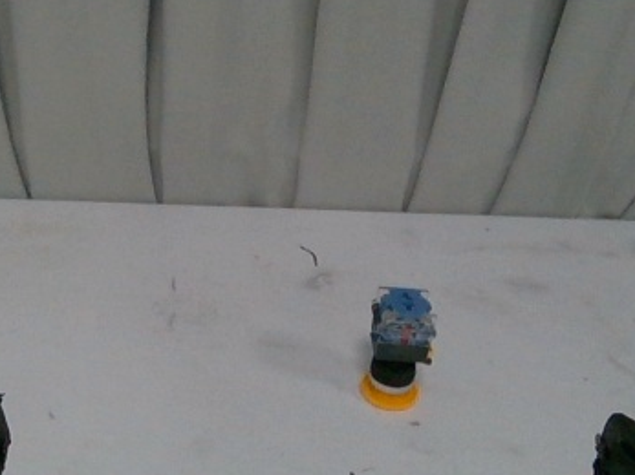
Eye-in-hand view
[request] How long would a straight line from point (505, 238) to point (504, 401) be (mm)? Don't use digits.
[reply] Two hundred thirty-five millimetres.
[request] What distance is there between point (321, 302) and point (330, 68) (mm)? Don't use digits.
[reply] One hundred ninety-six millimetres.
[request] closer to camera: point (504, 401) or point (505, 238)?
[reply] Point (504, 401).
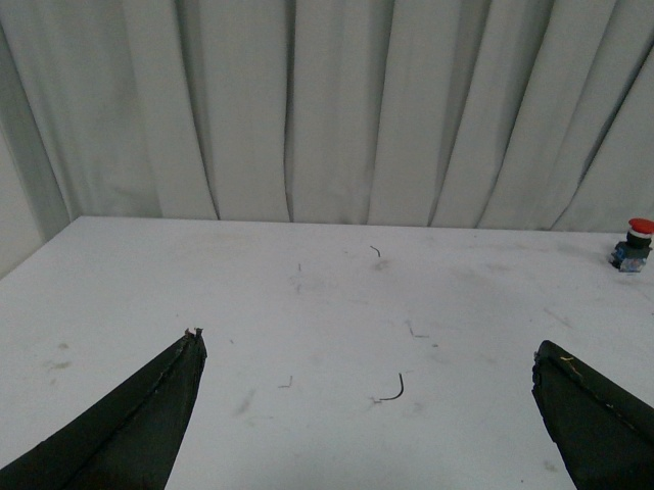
[request] How long would a straight line from point (404, 246) to point (10, 412) be (mm)? Don't use digits.
[reply] Five hundred twenty-two millimetres.
[request] What distance is there between point (562, 42) and point (559, 37) (mm)? Don't use digits.
[reply] Eight millimetres.
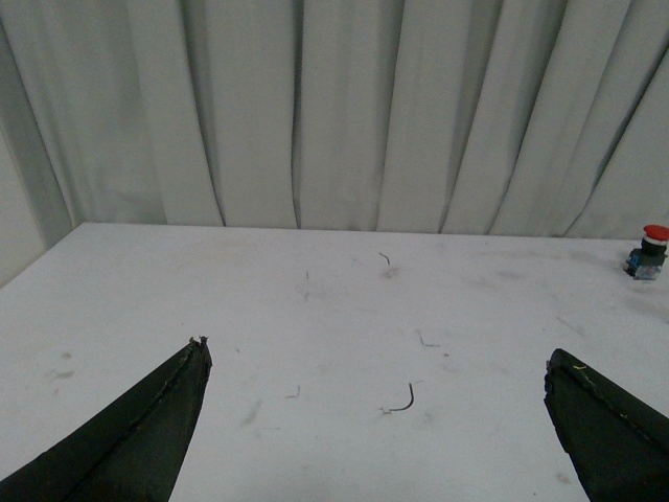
[request] How long would a straight line from point (476, 200) to point (225, 334) be (mm)? Don't use digits.
[reply] Four hundred thirty-two millimetres.
[request] What distance is there between point (258, 259) and point (160, 282) (mm)? Don't use digits.
[reply] One hundred thirty-nine millimetres.
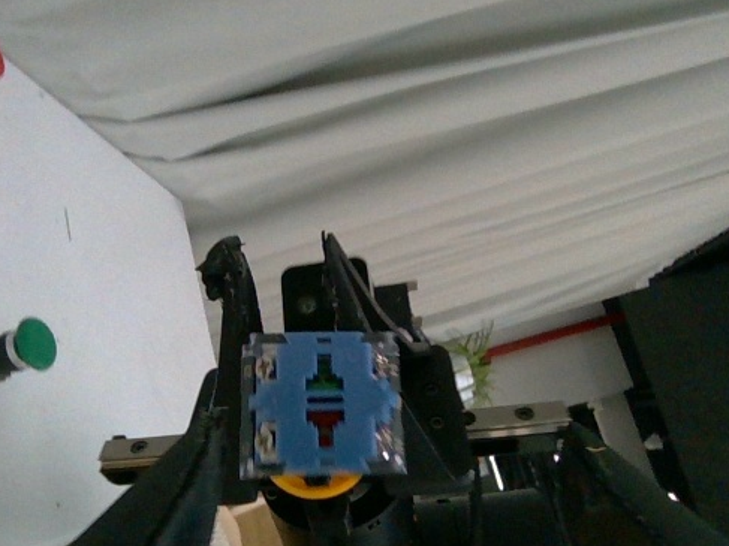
[request] How long would a straight line from point (687, 111) to point (499, 23) be (mm)? Don't use digits.
[reply] Five hundred eighteen millimetres.
[request] What distance is there between point (539, 72) and point (26, 462) (mm)? Don't use digits.
[reply] Seven hundred thirty-seven millimetres.
